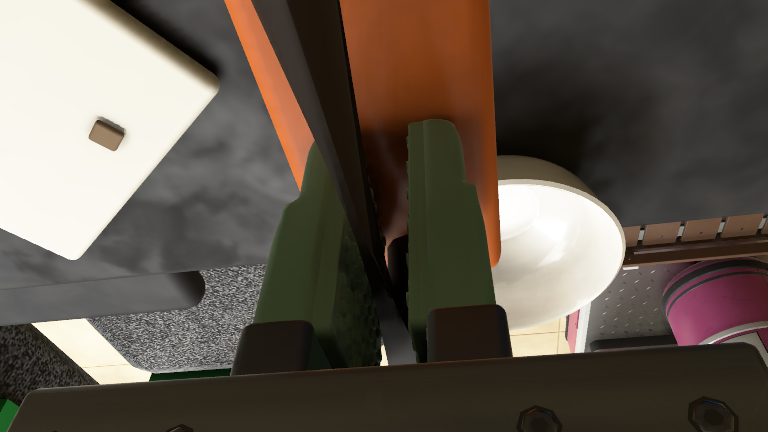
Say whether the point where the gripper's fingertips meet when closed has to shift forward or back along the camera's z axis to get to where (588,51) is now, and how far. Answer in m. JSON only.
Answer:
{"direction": "forward", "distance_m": 0.129}

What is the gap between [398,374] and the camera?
0.067 m

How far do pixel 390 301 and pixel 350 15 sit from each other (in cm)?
5.4

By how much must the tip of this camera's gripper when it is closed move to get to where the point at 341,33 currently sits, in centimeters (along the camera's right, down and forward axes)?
(-0.8, -1.5, -6.7)

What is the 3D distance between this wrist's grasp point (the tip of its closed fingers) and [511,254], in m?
0.232

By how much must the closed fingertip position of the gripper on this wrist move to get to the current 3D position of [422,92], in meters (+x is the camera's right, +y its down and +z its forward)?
(0.005, -0.019, -0.019)

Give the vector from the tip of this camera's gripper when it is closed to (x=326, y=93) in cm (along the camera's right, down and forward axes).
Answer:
(-1.0, -0.8, -6.5)

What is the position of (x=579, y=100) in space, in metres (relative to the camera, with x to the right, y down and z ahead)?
(0.101, -0.060, 0.279)

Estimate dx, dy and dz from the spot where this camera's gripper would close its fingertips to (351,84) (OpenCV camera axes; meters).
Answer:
(-0.007, -0.010, -0.062)

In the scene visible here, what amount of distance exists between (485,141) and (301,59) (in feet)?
0.221

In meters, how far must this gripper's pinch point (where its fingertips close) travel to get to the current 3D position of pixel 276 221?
0.230

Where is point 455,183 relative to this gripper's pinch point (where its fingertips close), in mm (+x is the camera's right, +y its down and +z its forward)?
(10, 1, -32)

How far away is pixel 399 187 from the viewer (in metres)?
0.131

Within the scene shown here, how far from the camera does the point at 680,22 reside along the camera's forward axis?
248mm

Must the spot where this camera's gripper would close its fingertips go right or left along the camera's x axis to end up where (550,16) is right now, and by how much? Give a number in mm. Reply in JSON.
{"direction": "right", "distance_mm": 74}

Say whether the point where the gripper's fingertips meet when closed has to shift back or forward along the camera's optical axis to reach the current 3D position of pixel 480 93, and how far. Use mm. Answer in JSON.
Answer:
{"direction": "back", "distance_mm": 19}

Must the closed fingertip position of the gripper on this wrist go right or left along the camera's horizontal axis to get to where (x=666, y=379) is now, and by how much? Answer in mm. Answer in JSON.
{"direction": "right", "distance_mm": 29}

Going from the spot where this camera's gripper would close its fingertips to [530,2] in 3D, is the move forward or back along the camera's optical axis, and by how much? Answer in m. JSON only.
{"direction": "forward", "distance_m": 0.113}

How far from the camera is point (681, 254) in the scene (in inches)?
40.19
